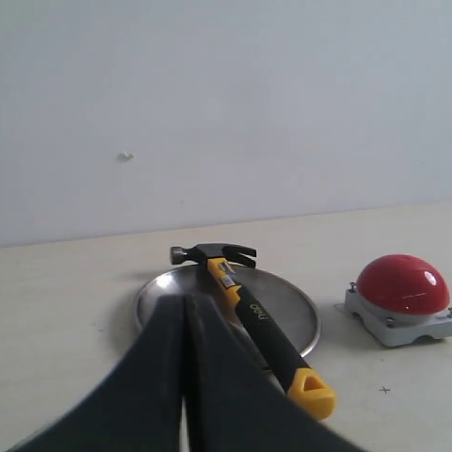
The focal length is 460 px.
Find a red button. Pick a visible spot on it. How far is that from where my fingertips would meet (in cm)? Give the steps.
Where the fingertips would meet: pixel (189, 328), depth ~ 12.0 cm
Red button: pixel (398, 282), depth ~ 47.9 cm
Forward = object depth - fingertip depth = 47.9 - 12.0 = 35.9 cm
Right of the fingertips ~ 22.0 cm
Down from the fingertips ~ 4.8 cm
Total distance = sqrt(forward**2 + right**2 + down**2) = sqrt(35.9**2 + 22.0**2 + 4.8**2) = 42.4 cm
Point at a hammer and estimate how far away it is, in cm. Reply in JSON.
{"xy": [300, 381], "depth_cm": 37.2}
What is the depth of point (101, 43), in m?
0.62
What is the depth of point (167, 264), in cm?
63.8
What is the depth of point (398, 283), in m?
0.48
